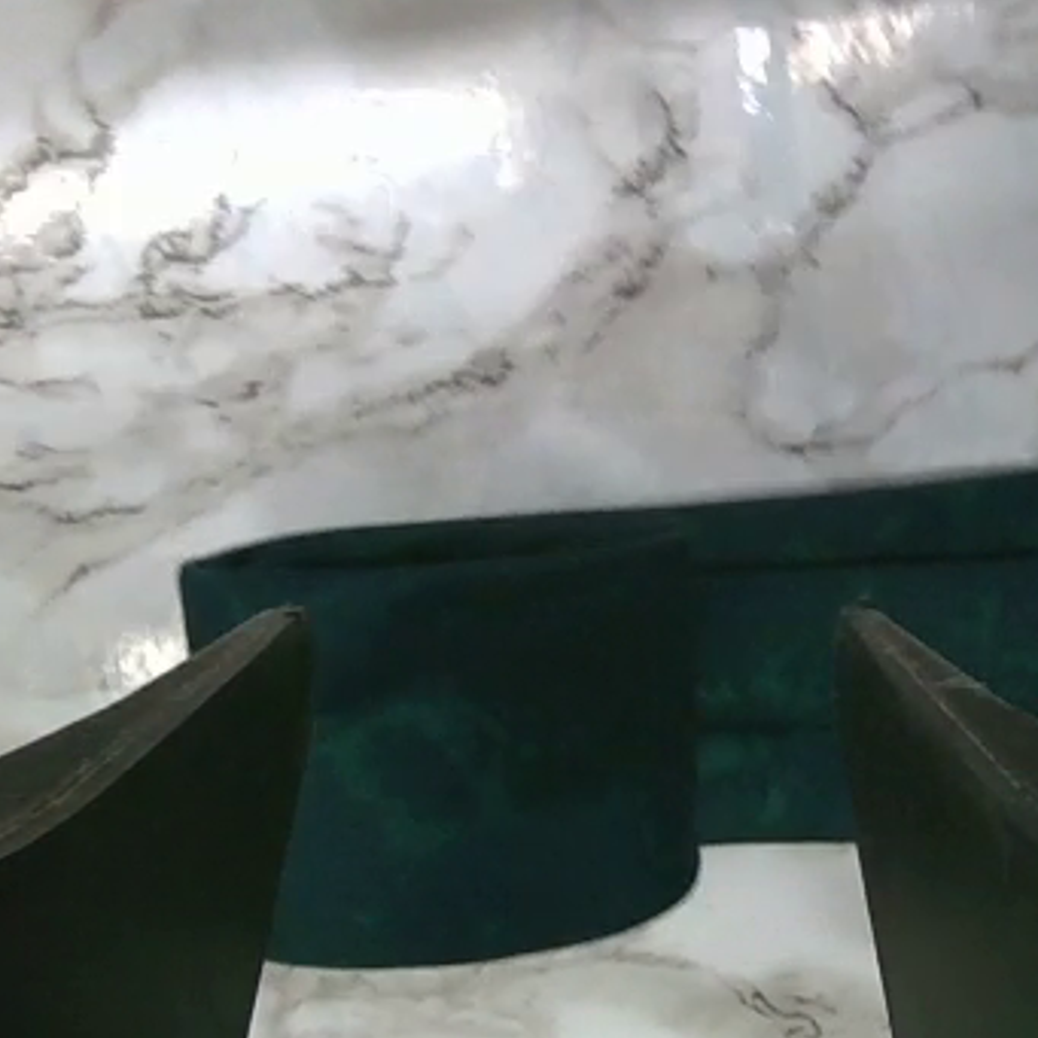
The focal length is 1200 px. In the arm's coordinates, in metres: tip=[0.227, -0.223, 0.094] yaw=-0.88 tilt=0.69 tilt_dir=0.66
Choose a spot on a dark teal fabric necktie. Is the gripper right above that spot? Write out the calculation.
Dark teal fabric necktie: pixel (564, 698)
Spot straight below the gripper: (576, 510)
Error right in the image ≈ -0.002 m
Error up in the image ≈ -0.036 m
Image right, in the arm's axes = (cos(yaw), sin(yaw)) = (cos(-0.88), sin(-0.88)) = (0.637, -0.771)
Image up, in the arm's axes = (-sin(yaw), cos(yaw)) = (0.771, 0.637)
Move = error right * image right + error up * image up = -0.002 * (0.637, -0.771) + (-0.036) * (0.771, 0.637) = (-0.029, -0.021) m
Target = tip + move = (0.227, -0.223) + (-0.029, -0.021) = (0.198, -0.244) m
Distance to move = sqrt((-0.029)^2 + (-0.021)^2) = 0.036 m
Lined up (within 0.02 m)? 0.036 >= 0.02, so no
